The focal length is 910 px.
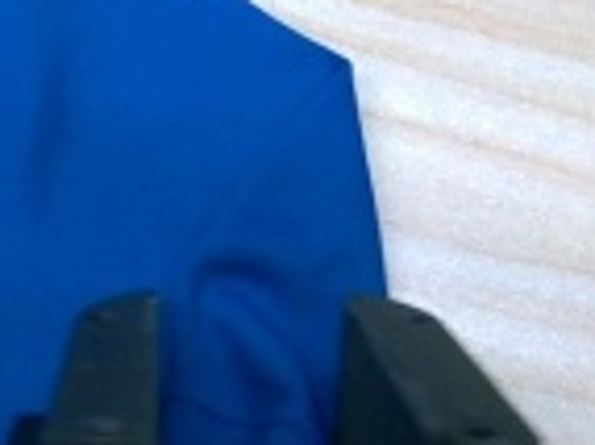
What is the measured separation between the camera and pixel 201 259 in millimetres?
105

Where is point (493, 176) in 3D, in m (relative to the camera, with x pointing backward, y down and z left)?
(-0.137, -0.006, -0.028)

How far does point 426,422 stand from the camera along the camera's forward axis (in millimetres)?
74

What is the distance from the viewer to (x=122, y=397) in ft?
0.248

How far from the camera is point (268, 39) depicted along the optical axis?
0.455 feet

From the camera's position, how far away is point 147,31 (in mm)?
135

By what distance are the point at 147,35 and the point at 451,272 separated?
5.6cm

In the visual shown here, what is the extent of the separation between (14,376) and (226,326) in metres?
0.024

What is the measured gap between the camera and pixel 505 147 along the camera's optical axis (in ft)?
0.459

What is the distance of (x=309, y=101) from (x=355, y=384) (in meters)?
0.054

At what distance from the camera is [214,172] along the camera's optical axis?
113mm

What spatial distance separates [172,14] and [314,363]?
6.3 centimetres

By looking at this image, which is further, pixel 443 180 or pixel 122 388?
pixel 443 180

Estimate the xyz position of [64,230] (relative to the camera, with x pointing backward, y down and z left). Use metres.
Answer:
(-0.107, 0.001, 0.028)

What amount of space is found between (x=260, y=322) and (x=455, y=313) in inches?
1.40

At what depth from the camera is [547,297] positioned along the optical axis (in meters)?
0.130

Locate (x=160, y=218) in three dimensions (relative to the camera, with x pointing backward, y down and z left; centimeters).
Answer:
(-10.8, 0.0, 1.7)

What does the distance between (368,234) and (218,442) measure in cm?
3.5

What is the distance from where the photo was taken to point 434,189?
13.5cm

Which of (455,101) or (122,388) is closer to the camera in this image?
(122,388)
